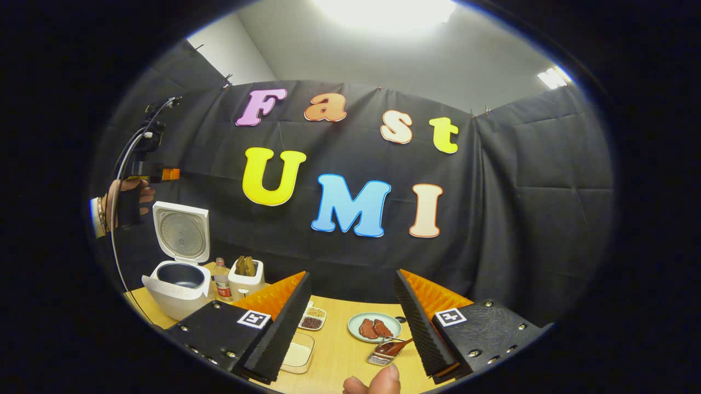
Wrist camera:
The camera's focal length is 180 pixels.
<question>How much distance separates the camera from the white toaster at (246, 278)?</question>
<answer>0.468 m</answer>
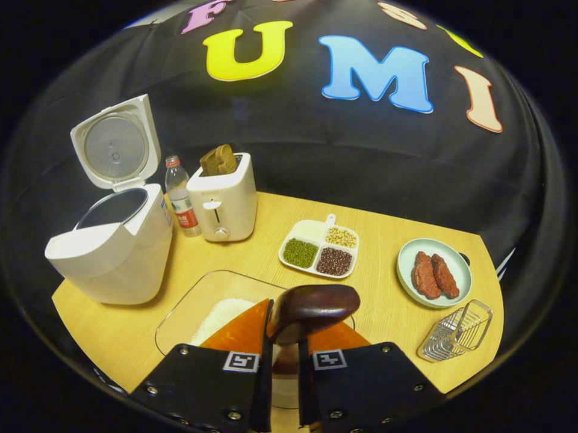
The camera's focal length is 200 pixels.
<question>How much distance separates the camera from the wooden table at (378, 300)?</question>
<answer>0.290 m</answer>
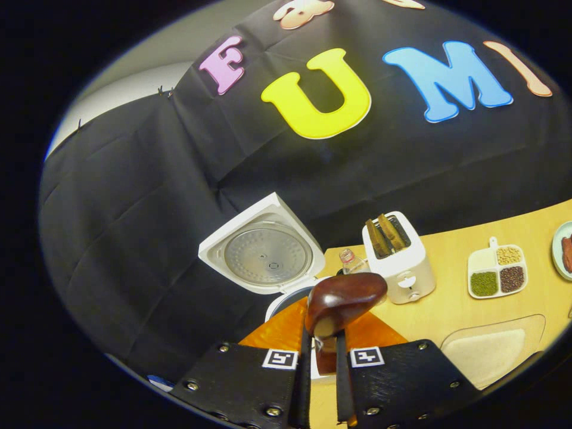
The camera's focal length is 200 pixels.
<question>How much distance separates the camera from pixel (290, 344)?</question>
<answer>0.078 m</answer>
